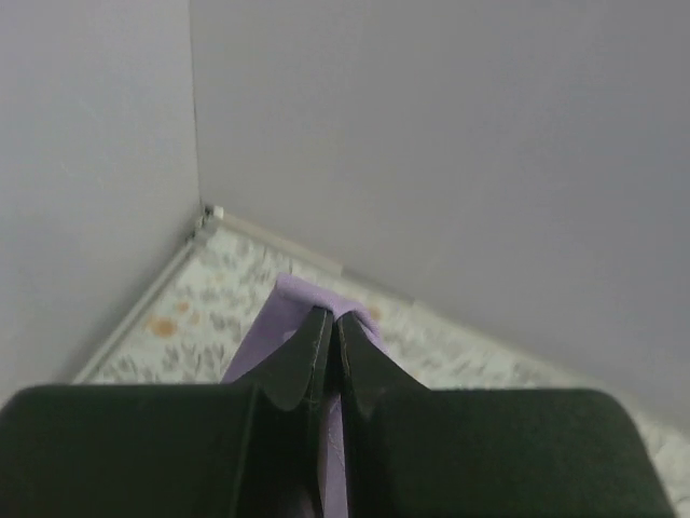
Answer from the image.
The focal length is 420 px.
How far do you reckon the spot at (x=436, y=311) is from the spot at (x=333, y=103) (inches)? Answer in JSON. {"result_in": 14.1}
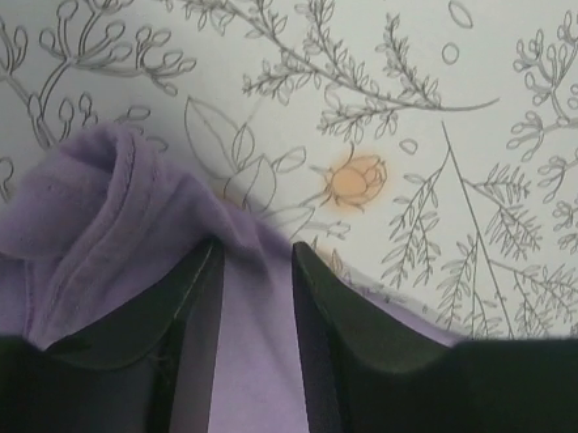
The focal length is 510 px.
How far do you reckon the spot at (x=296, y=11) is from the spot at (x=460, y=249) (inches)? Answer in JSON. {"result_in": 4.2}
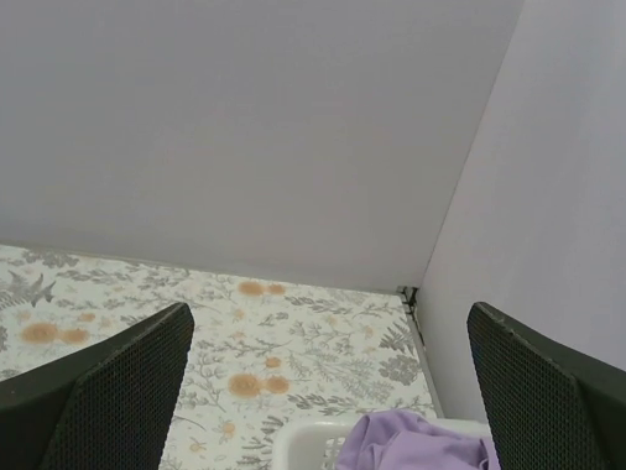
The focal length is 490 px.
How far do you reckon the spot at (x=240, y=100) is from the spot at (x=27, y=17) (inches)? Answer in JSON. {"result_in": 11.1}
